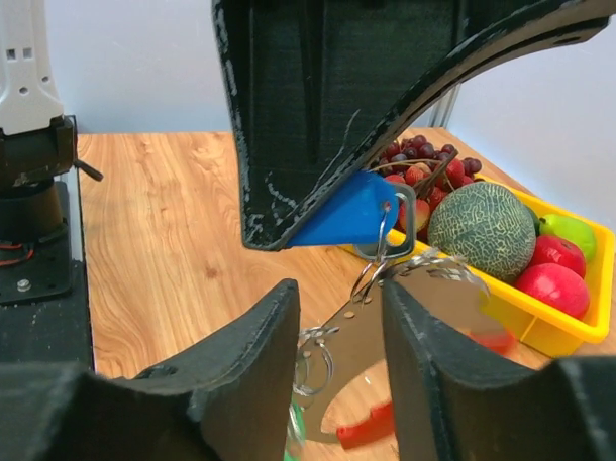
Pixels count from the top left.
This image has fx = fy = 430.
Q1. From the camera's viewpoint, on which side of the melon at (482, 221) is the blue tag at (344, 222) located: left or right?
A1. left

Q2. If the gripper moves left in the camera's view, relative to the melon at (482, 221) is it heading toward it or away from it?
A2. away from it

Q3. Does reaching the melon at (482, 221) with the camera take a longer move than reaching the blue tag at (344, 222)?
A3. yes

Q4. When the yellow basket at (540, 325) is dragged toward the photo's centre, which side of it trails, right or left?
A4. right

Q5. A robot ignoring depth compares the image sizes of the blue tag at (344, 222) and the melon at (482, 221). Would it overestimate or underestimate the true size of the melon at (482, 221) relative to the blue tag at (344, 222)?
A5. underestimate

